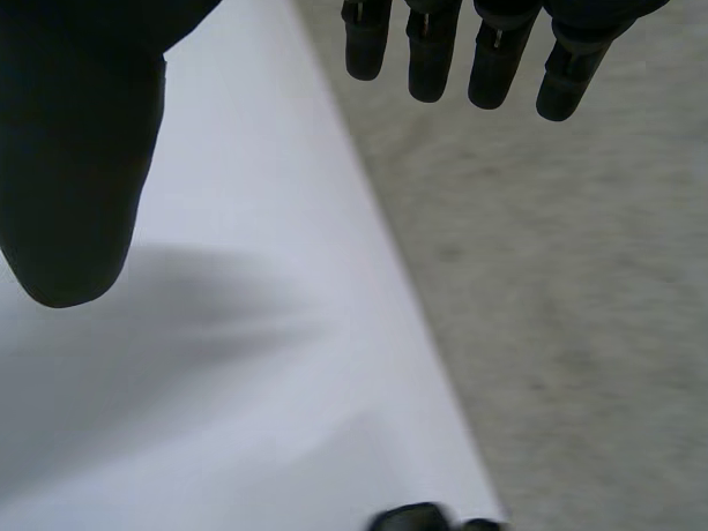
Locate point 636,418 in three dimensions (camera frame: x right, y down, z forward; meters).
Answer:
(0.325, 0.176, 0.526)

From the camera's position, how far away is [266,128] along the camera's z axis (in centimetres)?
44.7

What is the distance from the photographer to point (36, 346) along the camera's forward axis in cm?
17.9

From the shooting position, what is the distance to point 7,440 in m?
0.16

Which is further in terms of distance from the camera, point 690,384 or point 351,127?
point 351,127

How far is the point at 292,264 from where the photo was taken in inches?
14.97

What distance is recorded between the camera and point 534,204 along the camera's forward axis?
1.913ft

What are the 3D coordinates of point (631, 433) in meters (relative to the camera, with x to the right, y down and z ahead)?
(0.319, 0.194, 0.527)

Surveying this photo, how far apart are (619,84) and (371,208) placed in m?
0.34

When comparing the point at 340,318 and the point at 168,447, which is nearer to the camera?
the point at 168,447

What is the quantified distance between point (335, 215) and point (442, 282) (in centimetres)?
20.3

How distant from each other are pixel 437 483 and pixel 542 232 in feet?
1.07

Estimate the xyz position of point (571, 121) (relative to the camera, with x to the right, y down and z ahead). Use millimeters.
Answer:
(271, -180, 567)

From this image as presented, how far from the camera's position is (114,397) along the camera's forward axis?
19.9 cm

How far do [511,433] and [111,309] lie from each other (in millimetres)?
524

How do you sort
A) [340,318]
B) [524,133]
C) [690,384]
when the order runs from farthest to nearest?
[524,133] > [690,384] > [340,318]

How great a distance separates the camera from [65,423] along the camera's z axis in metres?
0.18

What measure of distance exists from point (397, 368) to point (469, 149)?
1.056ft

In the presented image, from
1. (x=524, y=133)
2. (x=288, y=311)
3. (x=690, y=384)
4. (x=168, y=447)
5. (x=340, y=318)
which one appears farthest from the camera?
(x=524, y=133)

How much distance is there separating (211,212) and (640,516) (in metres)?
0.57

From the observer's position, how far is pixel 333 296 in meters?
0.42

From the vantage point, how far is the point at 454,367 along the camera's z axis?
2.034 ft

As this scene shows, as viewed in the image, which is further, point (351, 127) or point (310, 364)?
point (351, 127)
